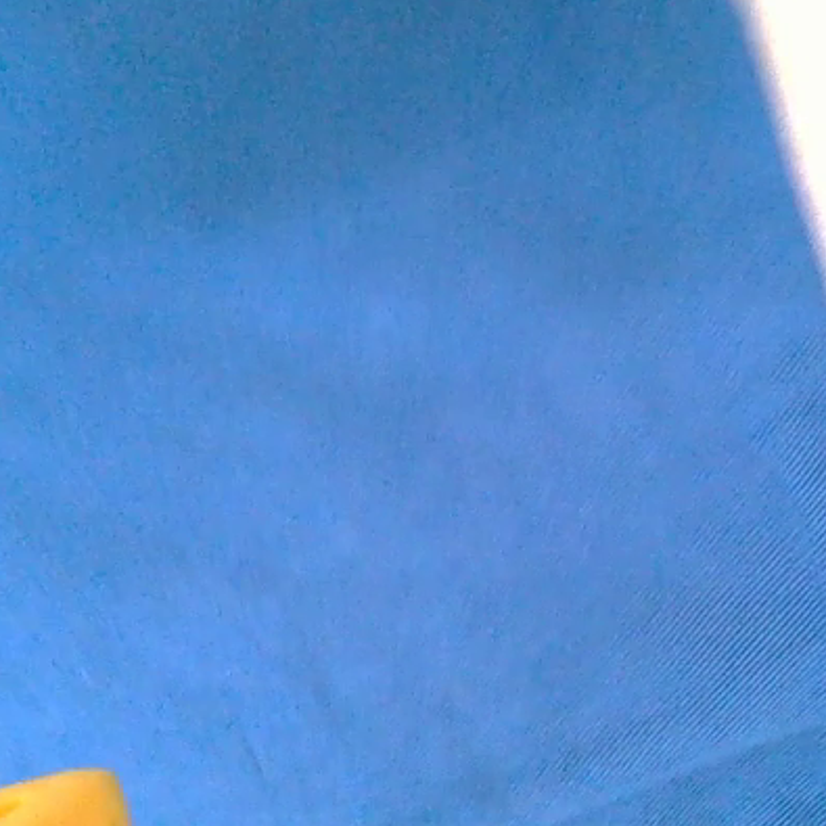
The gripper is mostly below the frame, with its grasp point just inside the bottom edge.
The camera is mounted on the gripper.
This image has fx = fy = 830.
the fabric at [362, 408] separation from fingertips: 0.11 metres
